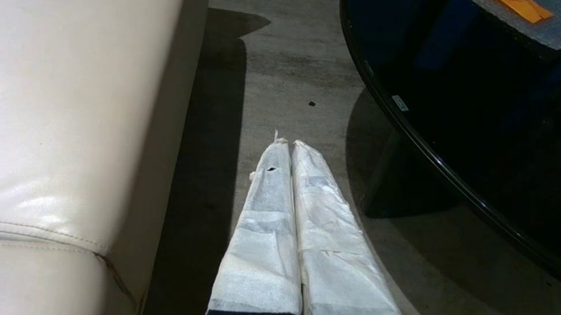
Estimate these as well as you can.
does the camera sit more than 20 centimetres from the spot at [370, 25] yes
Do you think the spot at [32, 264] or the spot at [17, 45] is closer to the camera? the spot at [32, 264]
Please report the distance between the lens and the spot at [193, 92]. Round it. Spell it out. one hundred centimetres
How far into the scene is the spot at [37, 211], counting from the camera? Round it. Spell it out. thirty centimetres
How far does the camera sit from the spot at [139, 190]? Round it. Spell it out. thirty-eight centimetres
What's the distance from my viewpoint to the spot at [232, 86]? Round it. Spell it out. one hundred four centimetres
